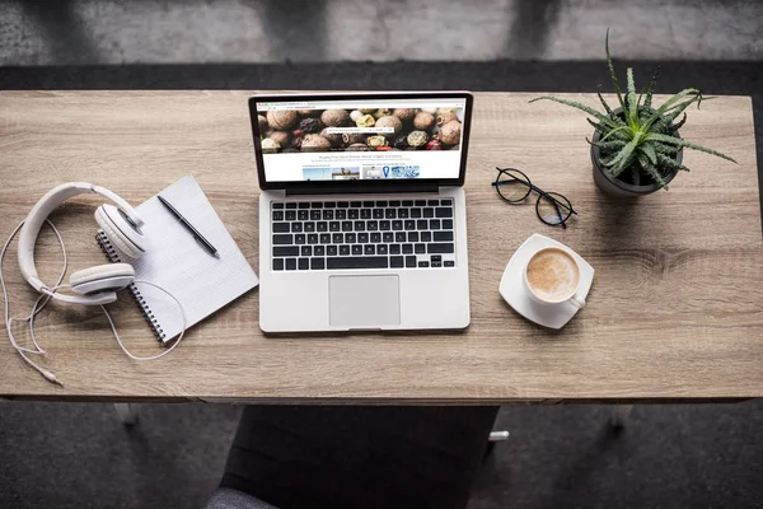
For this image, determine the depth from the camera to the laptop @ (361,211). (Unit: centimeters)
Close to 174.4 centimeters.

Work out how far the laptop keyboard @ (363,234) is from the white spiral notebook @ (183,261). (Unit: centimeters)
roughly 27.2 centimeters

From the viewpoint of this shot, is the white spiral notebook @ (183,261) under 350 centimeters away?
yes

